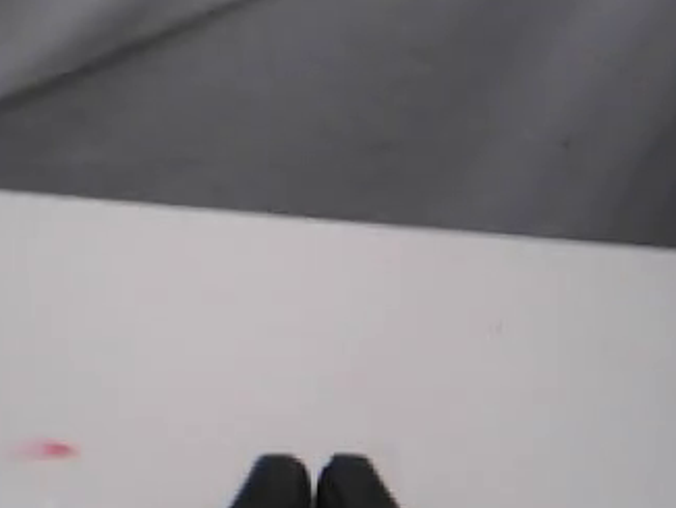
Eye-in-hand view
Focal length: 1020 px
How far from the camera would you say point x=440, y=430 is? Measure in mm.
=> 509 mm
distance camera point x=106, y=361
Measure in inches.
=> 21.6 in
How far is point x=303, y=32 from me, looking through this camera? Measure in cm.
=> 98.3 cm
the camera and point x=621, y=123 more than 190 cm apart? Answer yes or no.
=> no
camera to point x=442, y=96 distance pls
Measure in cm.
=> 102.2 cm
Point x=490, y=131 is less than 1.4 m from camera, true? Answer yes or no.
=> yes
